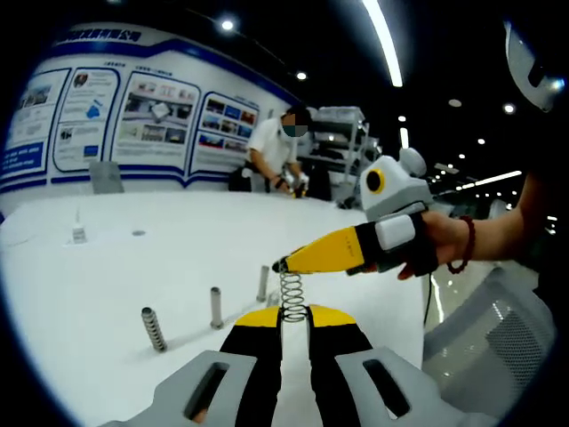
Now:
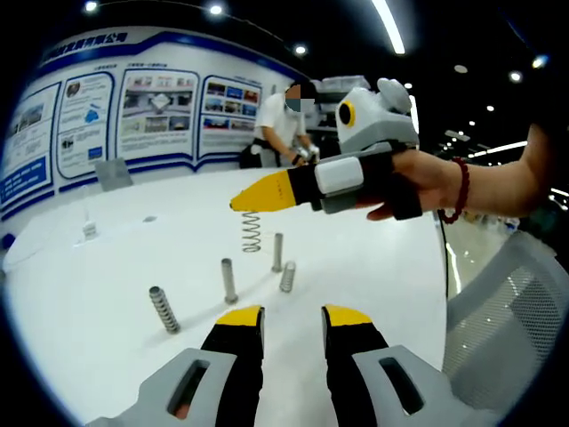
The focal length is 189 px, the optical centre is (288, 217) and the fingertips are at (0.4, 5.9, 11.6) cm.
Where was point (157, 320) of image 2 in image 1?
[146, 339]
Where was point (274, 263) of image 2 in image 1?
[259, 293]
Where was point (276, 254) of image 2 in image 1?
[262, 285]
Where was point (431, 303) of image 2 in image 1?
[410, 327]
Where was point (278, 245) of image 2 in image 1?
[264, 276]
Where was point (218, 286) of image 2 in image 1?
[205, 312]
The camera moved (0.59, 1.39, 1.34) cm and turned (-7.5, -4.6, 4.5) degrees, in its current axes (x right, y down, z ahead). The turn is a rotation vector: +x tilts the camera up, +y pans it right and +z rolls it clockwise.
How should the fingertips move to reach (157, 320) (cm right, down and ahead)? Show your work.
In image 1: (146, 339)
Lens distortion: too large to triangulate
Depth ~ 14.9 cm
Right of the camera ~ -14.6 cm
Down from the camera ~ 11.5 cm
From the fingertips = (right, down, depth) - fingertips = (-14.6, 11.5, 14.9) - (0.4, 5.9, 11.6) = (-15.0, 5.6, 3.3) cm
If I closed now, would that point be between the fingertips? no
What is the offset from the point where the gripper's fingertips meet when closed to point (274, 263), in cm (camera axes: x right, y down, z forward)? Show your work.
In image 1: (259, 293)
Lens distortion: small
Without the rotation = (259, 293) rotated by (7.5, 4.6, -4.5) degrees = (280, 266)
Shift in x = 280 - 274 = 6 px, too small to triangulate
Depth ~ 26.8 cm
Right of the camera ~ -2.1 cm
Down from the camera ~ 6.7 cm
From the fingertips = (right, down, depth) - fingertips = (-2.1, 6.7, 26.8) - (0.4, 5.9, 11.6) = (-2.5, 0.8, 15.2) cm
If I closed now, would that point be between the fingertips? no
